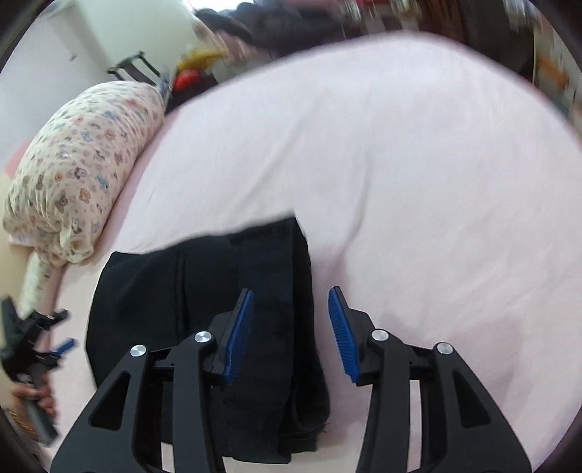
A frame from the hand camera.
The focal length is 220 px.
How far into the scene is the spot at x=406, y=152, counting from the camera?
22.8 cm
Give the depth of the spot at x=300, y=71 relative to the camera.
47.2 cm
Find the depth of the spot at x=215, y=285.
15.6 cm
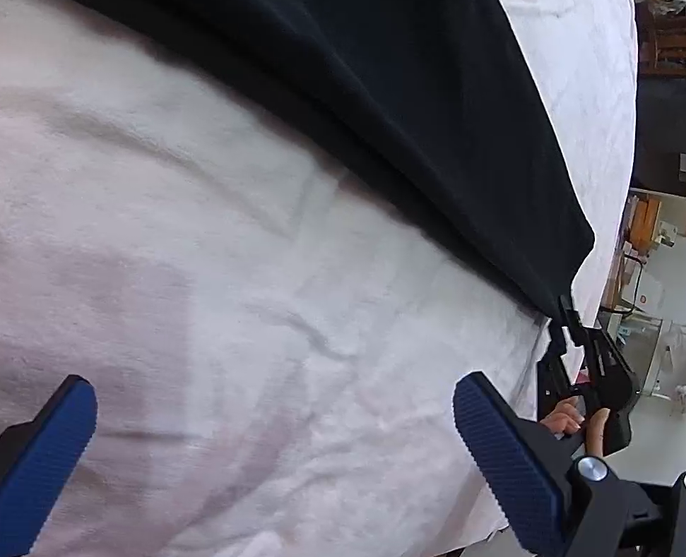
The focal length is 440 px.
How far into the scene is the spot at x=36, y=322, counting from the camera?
10.2 cm
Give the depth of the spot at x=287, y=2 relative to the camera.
13.9 cm
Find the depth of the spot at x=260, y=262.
16.2 cm
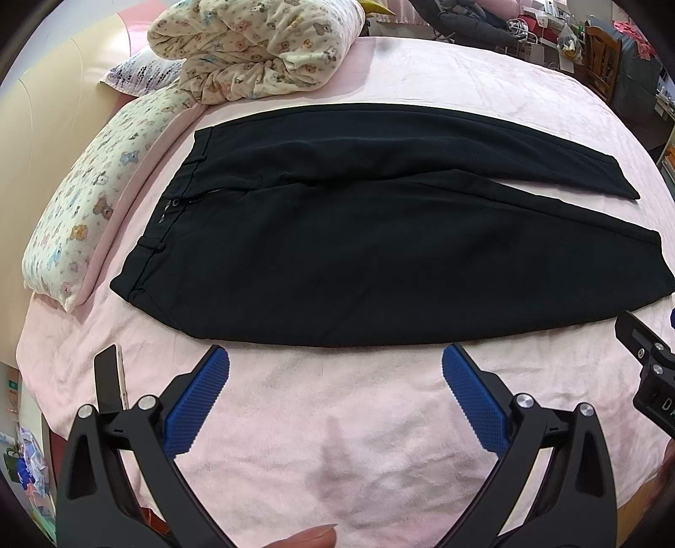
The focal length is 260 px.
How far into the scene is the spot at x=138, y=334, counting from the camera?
25.1 cm
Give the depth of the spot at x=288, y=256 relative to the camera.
26.3 cm
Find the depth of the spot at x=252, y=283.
25.1 cm
